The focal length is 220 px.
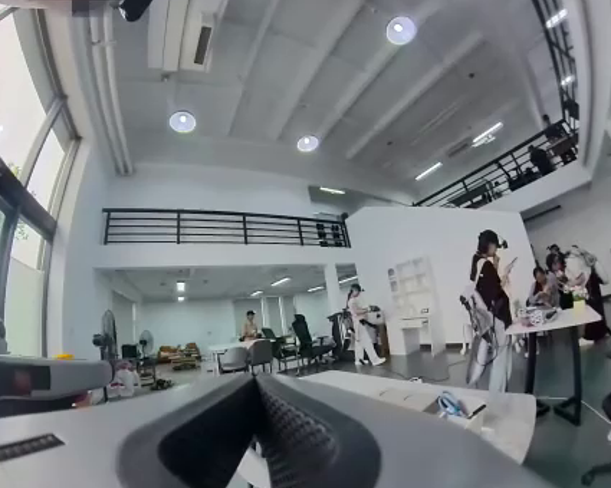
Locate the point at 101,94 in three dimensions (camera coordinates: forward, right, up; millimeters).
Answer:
(2215, -3090, 2599)

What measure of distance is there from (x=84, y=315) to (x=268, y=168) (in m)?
5.39

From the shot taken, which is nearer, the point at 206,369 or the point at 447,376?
the point at 447,376

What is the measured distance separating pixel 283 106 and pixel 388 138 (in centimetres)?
337.3

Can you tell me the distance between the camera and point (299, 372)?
12.025ft

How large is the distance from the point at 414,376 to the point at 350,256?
141.91 inches

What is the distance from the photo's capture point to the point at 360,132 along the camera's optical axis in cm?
627.5

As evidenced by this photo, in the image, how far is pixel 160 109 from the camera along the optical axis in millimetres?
3849

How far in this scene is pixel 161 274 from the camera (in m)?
4.66

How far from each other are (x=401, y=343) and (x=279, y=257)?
3.15 metres

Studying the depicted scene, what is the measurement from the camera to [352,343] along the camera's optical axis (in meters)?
4.19

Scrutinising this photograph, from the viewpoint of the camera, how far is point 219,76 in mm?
3793

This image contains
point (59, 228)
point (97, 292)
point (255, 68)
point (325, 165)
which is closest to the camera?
point (59, 228)

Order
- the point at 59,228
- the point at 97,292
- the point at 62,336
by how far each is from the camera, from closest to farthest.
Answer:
the point at 62,336 < the point at 59,228 < the point at 97,292

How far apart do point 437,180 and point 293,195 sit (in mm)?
5868

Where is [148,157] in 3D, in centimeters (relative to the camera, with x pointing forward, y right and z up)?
(419.4, -359.4, 219.5)

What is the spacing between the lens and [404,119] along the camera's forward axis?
19.049 ft

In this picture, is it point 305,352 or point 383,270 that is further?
point 383,270

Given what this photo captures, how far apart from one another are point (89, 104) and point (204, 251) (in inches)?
135.92

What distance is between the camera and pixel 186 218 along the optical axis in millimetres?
4233

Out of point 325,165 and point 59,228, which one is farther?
point 325,165

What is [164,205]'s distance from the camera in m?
4.10

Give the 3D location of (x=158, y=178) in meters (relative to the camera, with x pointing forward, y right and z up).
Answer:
(4.225, -3.285, 1.607)
